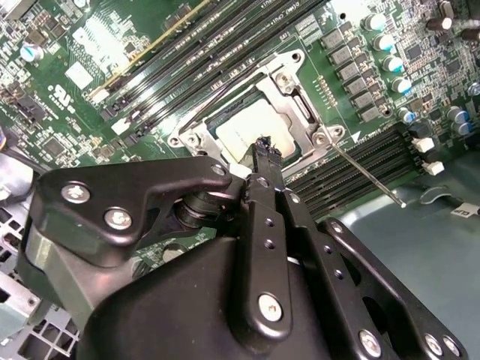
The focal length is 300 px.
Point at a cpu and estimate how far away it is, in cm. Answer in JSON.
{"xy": [244, 127], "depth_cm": 18.8}
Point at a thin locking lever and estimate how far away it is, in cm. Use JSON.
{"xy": [367, 175], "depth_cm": 19.9}
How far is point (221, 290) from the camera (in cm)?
7.1
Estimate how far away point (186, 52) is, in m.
0.17
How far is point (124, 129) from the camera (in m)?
0.18
